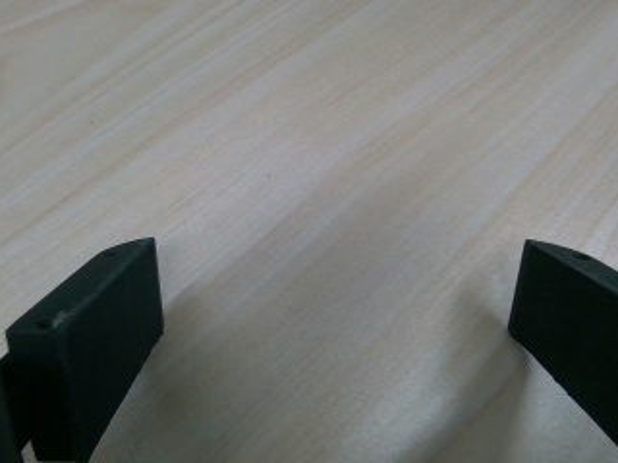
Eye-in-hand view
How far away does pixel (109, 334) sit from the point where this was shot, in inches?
Roughly 3 in from the viewpoint.
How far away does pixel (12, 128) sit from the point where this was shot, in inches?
Roughly 5 in from the viewpoint.
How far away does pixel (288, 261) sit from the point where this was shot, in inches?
Roughly 4 in from the viewpoint.
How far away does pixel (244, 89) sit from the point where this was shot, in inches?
Roughly 5 in from the viewpoint.
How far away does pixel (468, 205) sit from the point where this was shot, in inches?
Roughly 5 in from the viewpoint.
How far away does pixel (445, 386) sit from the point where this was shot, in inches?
Roughly 4 in from the viewpoint.
